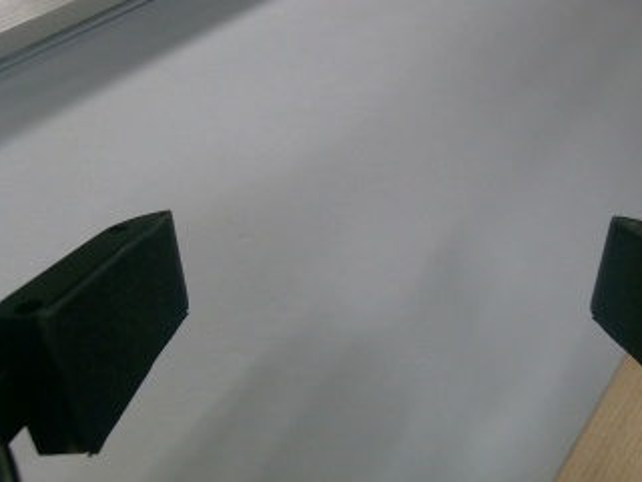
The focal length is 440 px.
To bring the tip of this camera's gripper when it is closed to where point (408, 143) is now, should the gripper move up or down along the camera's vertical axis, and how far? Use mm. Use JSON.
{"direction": "up", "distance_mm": 43}

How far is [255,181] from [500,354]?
4.25 inches

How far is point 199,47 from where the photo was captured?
21.6 cm

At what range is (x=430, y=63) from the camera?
0.21 m

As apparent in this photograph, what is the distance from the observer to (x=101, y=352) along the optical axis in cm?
7.1

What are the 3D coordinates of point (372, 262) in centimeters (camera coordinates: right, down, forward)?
(1.8, 0.7, 15.2)

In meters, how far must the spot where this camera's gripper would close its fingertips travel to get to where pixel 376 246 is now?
0.04

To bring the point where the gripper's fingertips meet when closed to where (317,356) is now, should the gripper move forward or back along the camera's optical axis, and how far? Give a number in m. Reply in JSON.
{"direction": "forward", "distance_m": 0.025}

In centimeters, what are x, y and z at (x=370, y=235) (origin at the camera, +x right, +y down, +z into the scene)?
(1.8, -0.2, 15.8)

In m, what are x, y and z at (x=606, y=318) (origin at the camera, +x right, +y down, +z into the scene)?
(0.058, 0.016, 0.083)

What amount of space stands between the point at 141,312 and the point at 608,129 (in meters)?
0.20

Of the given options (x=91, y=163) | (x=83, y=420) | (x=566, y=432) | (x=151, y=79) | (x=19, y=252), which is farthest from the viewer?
(x=151, y=79)

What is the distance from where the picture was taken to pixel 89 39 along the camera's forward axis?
0.718 ft

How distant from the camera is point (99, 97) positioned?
19.8 centimetres

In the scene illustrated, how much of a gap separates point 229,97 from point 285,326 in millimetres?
111

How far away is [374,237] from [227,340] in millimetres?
61

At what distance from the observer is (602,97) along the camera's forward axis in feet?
0.64

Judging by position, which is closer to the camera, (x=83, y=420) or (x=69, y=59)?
(x=83, y=420)

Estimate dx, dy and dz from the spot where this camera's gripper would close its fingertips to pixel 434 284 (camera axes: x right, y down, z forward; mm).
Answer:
(19, 13, 37)

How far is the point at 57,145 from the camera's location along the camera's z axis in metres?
0.18

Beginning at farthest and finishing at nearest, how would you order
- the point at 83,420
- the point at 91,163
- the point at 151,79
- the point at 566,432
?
the point at 151,79, the point at 91,163, the point at 566,432, the point at 83,420

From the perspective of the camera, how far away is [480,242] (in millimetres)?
155

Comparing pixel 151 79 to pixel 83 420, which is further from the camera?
pixel 151 79

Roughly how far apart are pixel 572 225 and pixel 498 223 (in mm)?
29

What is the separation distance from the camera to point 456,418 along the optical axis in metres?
0.12

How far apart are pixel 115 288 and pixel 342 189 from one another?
107 millimetres
